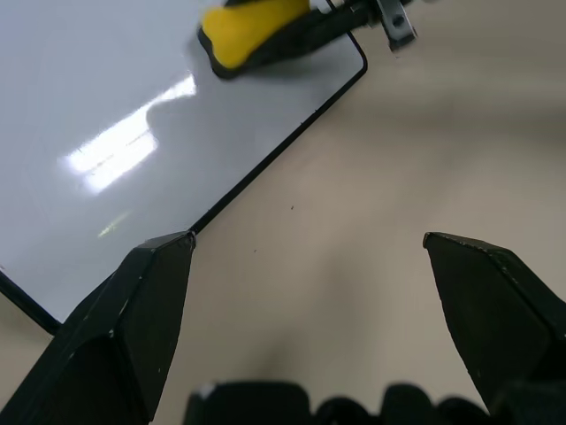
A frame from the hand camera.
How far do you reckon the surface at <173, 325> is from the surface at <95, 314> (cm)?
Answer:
I get 2.5 cm.
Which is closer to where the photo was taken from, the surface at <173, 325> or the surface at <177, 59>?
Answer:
It's the surface at <173, 325>.
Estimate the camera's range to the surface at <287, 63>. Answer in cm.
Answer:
It's about 23.4 cm away.
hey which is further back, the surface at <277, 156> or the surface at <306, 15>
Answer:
The surface at <277, 156>.
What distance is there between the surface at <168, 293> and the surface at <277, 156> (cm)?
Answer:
Around 15.2 cm.
